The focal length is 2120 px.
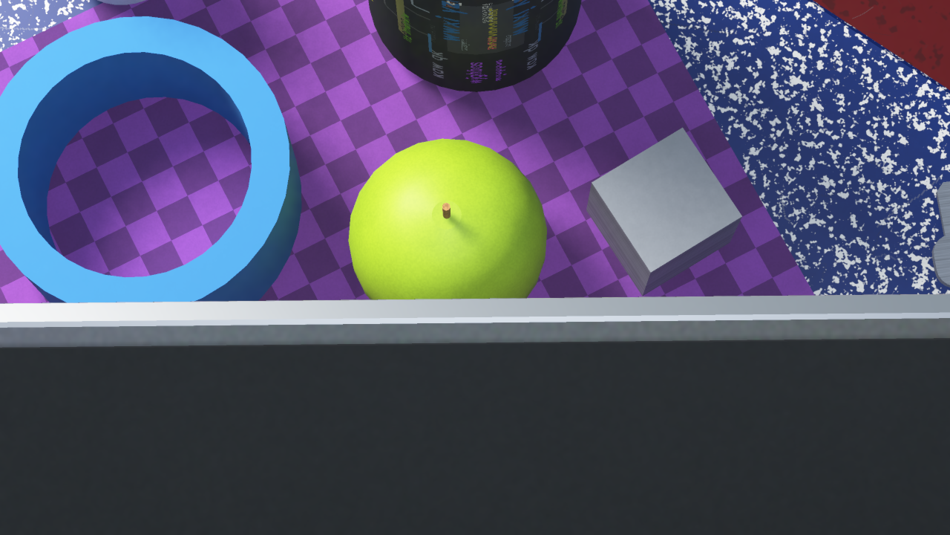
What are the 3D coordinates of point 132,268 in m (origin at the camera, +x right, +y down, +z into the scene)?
(-0.118, 0.000, 0.731)

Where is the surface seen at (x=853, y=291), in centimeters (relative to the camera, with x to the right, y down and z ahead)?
(13.0, 0.8, 73.0)

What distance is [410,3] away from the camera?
67.0 cm

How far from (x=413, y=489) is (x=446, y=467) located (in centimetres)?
1.4

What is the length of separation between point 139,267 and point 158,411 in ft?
0.576

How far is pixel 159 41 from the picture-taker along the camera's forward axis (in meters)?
0.699

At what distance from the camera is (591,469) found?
58.4 cm

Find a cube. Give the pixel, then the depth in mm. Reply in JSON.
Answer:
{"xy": [663, 211], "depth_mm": 698}

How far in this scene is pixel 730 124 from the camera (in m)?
0.744

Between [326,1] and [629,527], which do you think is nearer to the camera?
[629,527]

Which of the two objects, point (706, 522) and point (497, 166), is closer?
point (706, 522)

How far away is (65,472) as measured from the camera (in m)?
0.583

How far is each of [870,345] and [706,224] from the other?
0.520 ft

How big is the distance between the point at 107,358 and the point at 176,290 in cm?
13.5

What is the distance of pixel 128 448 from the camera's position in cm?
57.5

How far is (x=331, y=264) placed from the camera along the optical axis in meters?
0.731

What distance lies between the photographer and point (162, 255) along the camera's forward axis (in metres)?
0.732

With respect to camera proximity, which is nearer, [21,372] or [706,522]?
[21,372]
